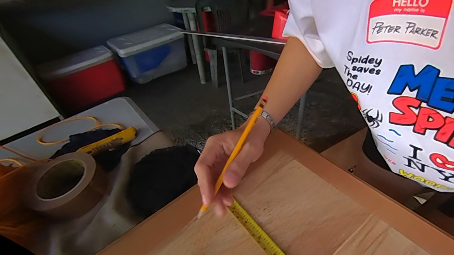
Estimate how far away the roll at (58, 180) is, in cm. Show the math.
Endpoints: (25, 189), (109, 189)
Actual size ≈ 14.8 cm
Size in pixels = 109 - 25 = 84 px
Focal length ≈ 210 px
Depth = focal length * actual size / size in pixels = 210 * 14.8 / 84 = 37.0 cm
